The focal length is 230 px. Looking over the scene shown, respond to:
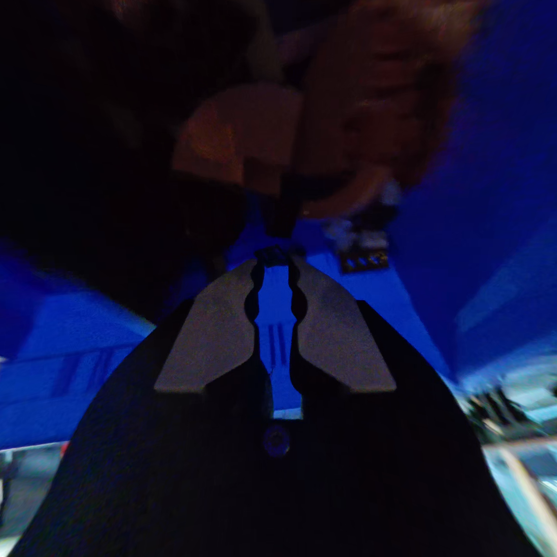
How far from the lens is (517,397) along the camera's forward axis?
92.85 inches

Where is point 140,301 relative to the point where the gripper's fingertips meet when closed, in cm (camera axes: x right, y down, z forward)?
(-4.7, 1.8, -6.2)

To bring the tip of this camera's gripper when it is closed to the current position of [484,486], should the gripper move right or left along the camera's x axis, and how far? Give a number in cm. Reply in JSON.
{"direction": "right", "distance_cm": 4.2}

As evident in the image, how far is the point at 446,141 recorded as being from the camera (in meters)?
0.096

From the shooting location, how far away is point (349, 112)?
0.077m

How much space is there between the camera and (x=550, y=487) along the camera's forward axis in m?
2.697

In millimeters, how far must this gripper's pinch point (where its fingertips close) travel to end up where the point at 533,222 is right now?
107

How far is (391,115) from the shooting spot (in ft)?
0.261

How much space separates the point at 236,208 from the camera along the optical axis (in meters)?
0.127

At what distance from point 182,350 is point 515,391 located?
3538 millimetres

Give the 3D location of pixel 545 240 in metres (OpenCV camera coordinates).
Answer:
(0.080, -0.011, 0.071)

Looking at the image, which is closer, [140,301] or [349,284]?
[140,301]

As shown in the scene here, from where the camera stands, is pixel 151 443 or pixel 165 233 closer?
pixel 151 443

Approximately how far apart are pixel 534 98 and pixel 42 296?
287 mm

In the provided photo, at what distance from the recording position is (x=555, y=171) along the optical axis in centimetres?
6.4

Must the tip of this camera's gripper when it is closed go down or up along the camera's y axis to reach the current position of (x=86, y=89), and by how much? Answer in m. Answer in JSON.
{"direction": "up", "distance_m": 0.053}

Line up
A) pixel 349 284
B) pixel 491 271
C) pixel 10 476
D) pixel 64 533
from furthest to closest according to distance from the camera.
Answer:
pixel 10 476 > pixel 349 284 > pixel 491 271 > pixel 64 533

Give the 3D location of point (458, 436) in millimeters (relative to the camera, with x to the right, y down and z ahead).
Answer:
(41, 36, 53)

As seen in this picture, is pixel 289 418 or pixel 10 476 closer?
pixel 289 418

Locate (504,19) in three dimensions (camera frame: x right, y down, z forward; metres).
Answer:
(0.065, -0.075, 0.067)

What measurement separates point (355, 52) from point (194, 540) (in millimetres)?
117

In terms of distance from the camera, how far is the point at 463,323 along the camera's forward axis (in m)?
0.112

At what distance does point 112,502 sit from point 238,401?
3.7 centimetres

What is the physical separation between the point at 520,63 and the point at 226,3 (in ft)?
0.273

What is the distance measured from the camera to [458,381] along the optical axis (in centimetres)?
12.3

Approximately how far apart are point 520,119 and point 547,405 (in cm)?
362.4

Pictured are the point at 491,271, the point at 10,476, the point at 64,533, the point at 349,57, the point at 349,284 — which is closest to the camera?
the point at 64,533
